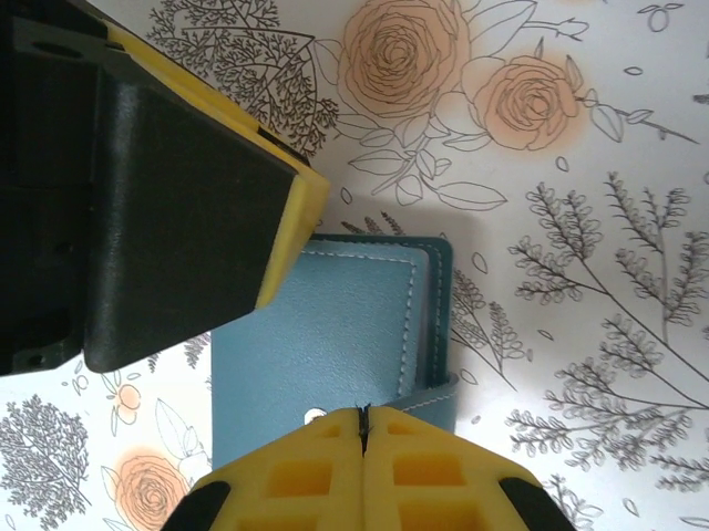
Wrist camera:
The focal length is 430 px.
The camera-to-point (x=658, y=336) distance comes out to 12.3 cm.
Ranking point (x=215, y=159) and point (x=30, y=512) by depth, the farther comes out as point (x=30, y=512).
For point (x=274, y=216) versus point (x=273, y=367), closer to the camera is point (x=274, y=216).
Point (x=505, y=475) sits 6.3 cm from the camera.
